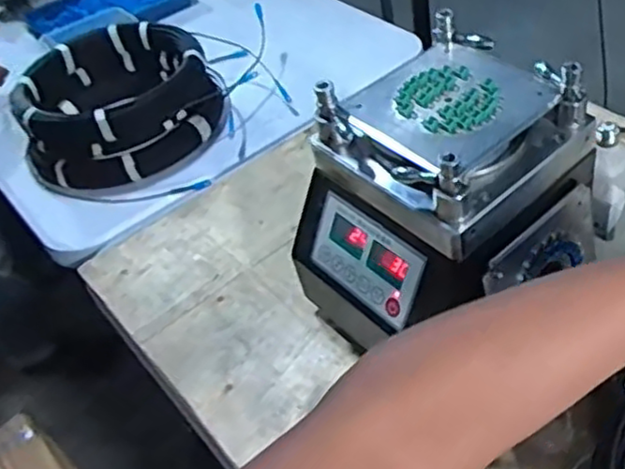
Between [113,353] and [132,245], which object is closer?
[132,245]

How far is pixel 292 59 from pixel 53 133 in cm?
48.2

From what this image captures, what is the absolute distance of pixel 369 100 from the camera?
2.334 ft

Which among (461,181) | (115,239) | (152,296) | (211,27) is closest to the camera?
(461,181)

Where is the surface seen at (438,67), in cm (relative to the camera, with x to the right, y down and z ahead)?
(13.7, -18.2, 73.5)

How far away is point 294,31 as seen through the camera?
1561 millimetres

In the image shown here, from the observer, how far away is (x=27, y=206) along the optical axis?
4.263 feet

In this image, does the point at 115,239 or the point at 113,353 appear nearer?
the point at 115,239

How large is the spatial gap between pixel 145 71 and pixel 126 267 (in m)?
0.53

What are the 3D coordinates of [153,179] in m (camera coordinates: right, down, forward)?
(-0.253, -0.091, 1.196)

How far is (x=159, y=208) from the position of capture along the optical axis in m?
1.14

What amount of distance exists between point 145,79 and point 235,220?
0.51 metres

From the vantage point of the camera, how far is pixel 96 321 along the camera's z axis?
1.90 m

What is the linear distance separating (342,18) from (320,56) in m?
0.28

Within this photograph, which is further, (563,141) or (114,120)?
(114,120)

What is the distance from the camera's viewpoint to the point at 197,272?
98.0 centimetres

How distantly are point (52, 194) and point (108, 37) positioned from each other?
0.32m

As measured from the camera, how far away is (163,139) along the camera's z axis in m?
1.19

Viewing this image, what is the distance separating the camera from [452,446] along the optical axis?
0.32m

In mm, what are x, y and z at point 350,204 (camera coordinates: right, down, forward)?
(43, -32, 747)

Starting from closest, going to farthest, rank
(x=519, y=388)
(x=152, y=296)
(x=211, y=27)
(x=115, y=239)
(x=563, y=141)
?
(x=519, y=388) < (x=563, y=141) < (x=152, y=296) < (x=115, y=239) < (x=211, y=27)

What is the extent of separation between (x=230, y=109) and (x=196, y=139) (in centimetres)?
7.8

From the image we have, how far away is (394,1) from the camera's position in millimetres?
2259
